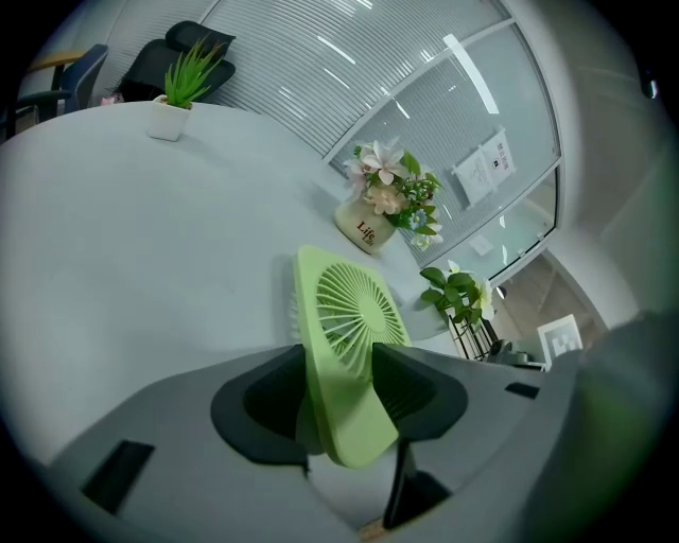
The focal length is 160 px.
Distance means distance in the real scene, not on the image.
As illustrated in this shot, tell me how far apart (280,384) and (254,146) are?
0.394 meters

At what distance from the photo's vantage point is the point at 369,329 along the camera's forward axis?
0.118 m

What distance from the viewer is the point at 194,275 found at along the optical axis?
8.6 cm

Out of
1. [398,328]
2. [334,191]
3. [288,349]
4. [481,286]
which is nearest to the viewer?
[288,349]

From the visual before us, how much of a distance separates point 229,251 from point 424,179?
279 millimetres

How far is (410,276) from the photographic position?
0.479 meters

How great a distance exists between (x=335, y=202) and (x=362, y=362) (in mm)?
378

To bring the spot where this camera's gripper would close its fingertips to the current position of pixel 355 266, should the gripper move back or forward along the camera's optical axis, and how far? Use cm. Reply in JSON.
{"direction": "forward", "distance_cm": 3.4}

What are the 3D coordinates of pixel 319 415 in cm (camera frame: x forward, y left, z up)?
(7.0, 1.0, -8.0)

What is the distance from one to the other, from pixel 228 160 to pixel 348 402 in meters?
0.304

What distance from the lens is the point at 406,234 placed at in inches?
41.09

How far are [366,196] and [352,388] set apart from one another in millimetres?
252

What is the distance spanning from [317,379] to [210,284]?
9.1cm

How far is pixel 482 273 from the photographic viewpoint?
4.790 ft

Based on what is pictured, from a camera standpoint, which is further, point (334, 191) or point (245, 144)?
point (334, 191)

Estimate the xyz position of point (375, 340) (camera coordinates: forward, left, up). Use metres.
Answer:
(0.114, -0.028, -0.055)

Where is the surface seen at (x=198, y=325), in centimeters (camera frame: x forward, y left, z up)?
(7.4, 8.2, -3.3)

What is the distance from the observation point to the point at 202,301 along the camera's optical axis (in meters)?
0.082

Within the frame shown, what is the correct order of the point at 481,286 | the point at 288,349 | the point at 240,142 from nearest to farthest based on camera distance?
the point at 288,349, the point at 481,286, the point at 240,142

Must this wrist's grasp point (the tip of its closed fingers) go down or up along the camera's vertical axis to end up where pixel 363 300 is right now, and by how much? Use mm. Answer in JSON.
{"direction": "up", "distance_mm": 27}

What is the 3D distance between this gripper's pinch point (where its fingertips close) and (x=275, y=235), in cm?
13.1

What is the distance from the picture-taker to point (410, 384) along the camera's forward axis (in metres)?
0.060

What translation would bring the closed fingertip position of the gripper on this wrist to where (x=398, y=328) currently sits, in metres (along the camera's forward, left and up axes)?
(0.028, -0.047, -0.001)

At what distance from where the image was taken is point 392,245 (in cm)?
55.2

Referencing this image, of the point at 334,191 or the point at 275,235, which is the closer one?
the point at 275,235

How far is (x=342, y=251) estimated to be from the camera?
0.254m
